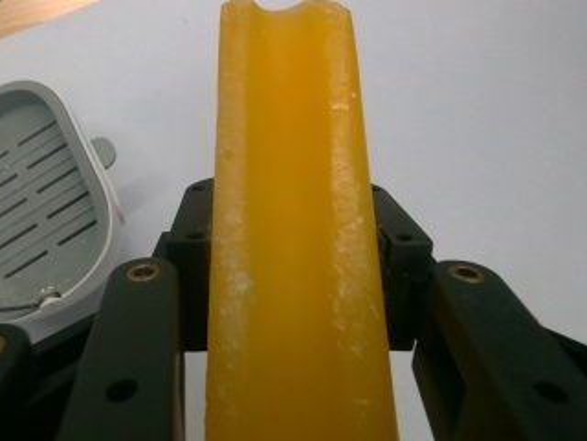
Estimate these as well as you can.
- Camera-to-block seen at 294,228 range, in inches?
- about 3.0in
- Camera-to-grey oval slotted dish seen at 6,212 range, in inches?
- about 7.7in
- Camera-to-pixel 131,133 range, in inches?
- about 10.1in
- Camera-to-pixel 340,254 range, in inches?
- about 3.0in
- Camera-to-pixel 294,171 range, in inches?
- about 3.2in
- Camera-to-pixel 444,296 range, in inches?
- about 2.9in
